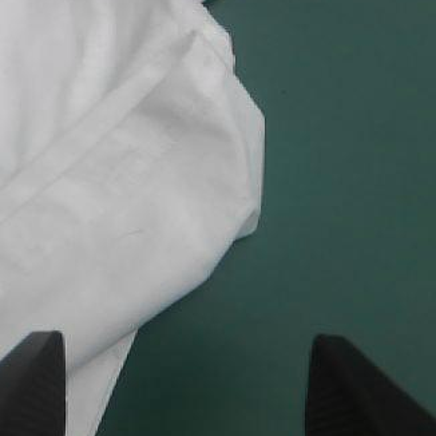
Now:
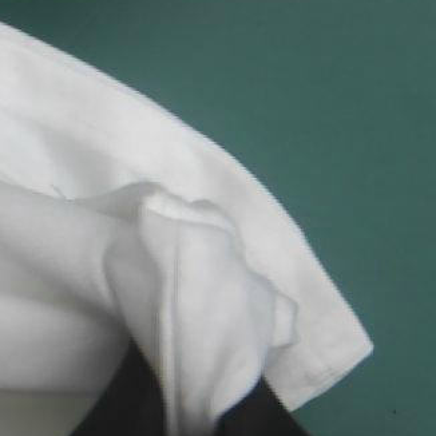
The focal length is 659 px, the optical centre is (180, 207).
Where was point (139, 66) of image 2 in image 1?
out of view
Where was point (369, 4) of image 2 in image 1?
out of view
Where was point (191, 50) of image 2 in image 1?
out of view
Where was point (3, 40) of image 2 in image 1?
out of view
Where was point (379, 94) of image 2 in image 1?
out of view
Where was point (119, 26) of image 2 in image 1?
out of view
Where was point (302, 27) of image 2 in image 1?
out of view
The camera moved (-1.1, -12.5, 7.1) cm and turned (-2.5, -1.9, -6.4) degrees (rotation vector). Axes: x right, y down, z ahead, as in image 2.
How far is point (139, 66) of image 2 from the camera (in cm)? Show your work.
Match in image 1: out of view, so can't triangulate
Depth by eye ≈ 23.0 cm
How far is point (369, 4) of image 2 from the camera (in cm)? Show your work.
Match in image 1: out of view, so can't triangulate
Depth by eye ≈ 23.8 cm
